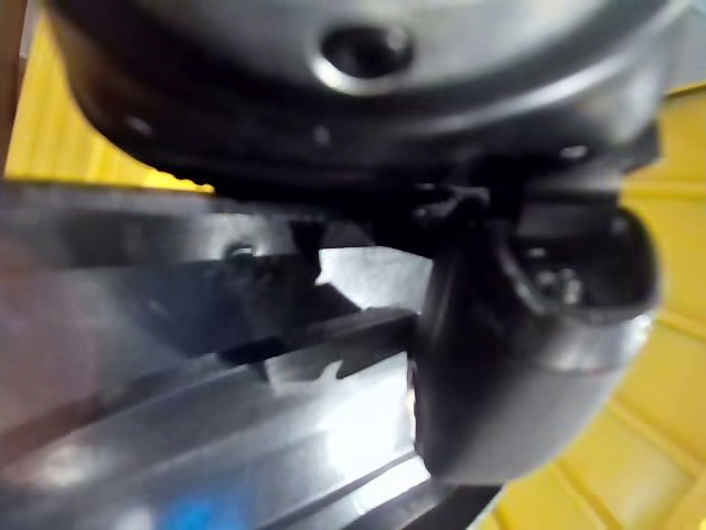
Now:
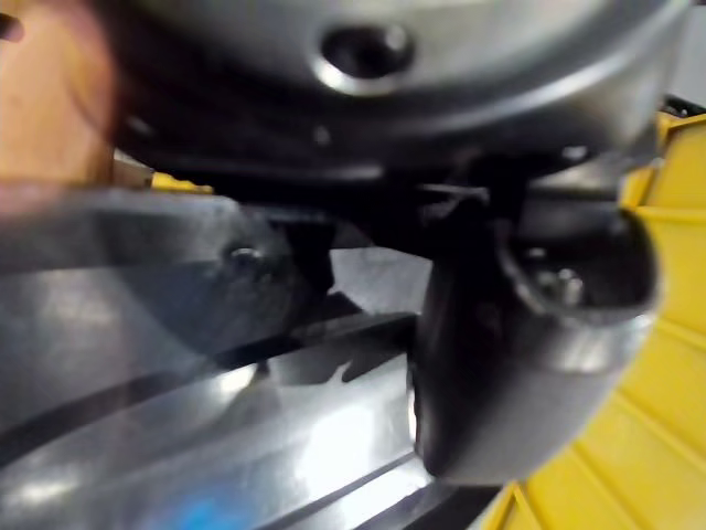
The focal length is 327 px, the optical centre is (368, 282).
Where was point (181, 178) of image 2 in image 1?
on the gripper
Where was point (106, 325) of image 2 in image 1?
moved
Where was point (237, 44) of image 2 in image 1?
on the gripper
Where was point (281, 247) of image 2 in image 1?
moved
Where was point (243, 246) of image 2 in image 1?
moved
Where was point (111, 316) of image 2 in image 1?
moved
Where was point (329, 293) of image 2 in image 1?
moved
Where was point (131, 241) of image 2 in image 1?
on the gripper
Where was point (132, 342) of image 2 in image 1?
moved
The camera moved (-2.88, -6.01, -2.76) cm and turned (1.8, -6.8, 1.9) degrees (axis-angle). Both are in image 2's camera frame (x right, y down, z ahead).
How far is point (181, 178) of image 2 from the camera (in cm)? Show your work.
Match in image 1: it moves with the camera, so can't triangulate
Depth by eye ≈ 6.4 cm
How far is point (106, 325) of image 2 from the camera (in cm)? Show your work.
Match in image 1: it moved, so can't triangulate
Depth by eye ≈ 6.9 cm
